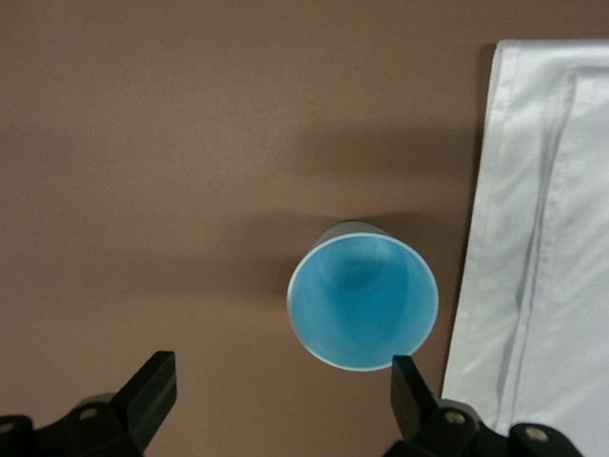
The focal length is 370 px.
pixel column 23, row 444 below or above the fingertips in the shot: below
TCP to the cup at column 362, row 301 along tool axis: 3.9in
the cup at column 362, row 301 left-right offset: 1.9in to the right
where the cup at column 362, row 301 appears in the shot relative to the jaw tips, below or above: above
